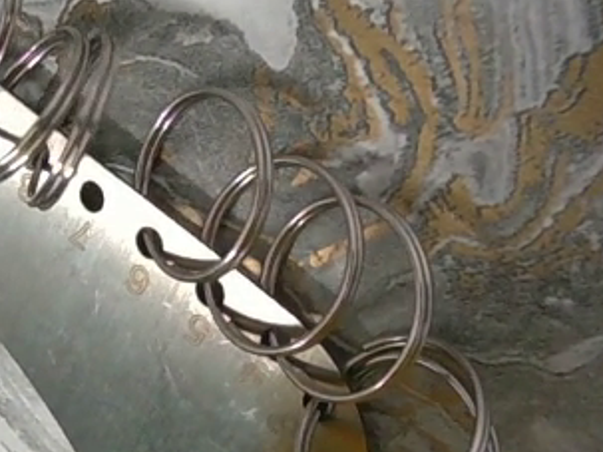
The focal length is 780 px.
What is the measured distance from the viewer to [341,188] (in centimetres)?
8.9

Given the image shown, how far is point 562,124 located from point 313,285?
0.03 meters

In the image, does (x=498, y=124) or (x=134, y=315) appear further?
(x=134, y=315)

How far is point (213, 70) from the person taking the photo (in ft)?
0.31

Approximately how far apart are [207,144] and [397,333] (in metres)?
0.03

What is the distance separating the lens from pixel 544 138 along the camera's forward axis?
3.14 inches

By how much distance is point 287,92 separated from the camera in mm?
90

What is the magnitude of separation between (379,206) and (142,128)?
0.107 ft

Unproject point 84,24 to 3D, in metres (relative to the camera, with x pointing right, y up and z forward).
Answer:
(-0.028, 0.026, 0.100)

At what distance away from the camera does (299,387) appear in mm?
94

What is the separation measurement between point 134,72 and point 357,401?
1.92 inches

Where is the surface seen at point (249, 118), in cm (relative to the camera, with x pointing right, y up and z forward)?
(-0.6, 1.2, 9.0)

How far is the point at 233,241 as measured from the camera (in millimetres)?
96

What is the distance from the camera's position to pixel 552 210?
80 millimetres

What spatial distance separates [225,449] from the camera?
0.10 meters

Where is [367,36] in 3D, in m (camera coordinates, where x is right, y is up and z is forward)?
(0.007, 0.020, 0.085)

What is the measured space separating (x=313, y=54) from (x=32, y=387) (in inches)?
2.59

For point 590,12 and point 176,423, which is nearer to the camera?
point 590,12

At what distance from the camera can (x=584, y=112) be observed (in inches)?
3.07
